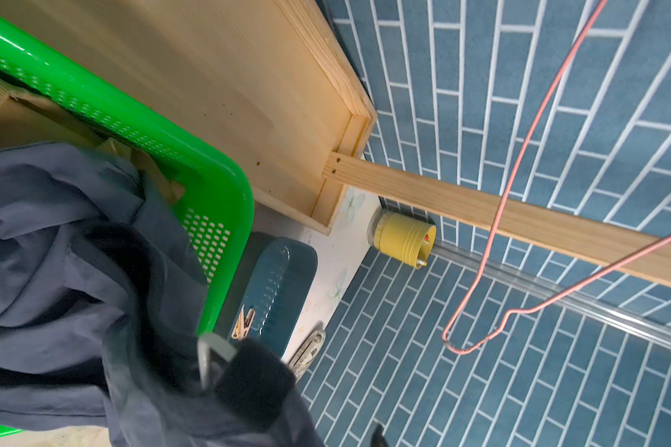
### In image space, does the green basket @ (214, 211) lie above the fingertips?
yes

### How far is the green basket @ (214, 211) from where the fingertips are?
approx. 0.322 m

